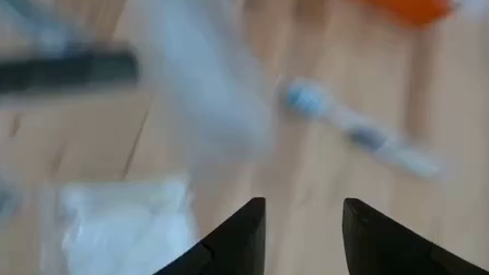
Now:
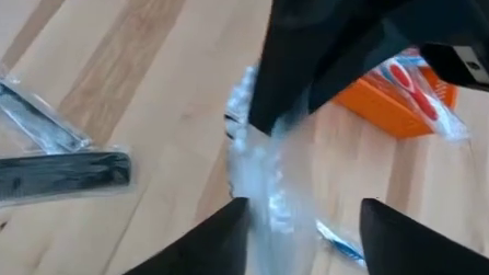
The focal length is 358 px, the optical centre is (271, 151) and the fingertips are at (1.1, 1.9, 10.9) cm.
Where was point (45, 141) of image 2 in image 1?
[46, 35]
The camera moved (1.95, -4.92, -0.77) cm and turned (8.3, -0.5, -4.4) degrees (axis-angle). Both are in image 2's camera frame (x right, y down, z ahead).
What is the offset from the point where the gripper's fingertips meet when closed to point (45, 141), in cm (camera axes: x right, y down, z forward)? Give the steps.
Match in image 1: (46, 35)
Lens distortion: small
With the camera's turn undone = (46, 35) rotated by (-8.3, 0.5, 4.4) degrees = (66, 75)
Parallax in y = 75 - 141 = -66 px
Pixels from centre = 75 - 151 = -76 px
Depth = (focal length * move down - pixels from centre * move ahead) / parallax = (358 * (-4.92) - (-76) * (-0.77)) / (-66) = (-1761.36 - 58.52) / (-66) = -1819.88 / (-66) = 27.6 cm
Right of the camera ≈ -17.6 cm
Down from the camera ≈ -0.7 cm
Offset = (right, down, depth) - fingertips = (-17.6, -0.7, 27.6) - (1.1, 1.9, 10.9) = (-18.7, -2.6, 16.7) cm
Would the fingertips close on that exact spot? no
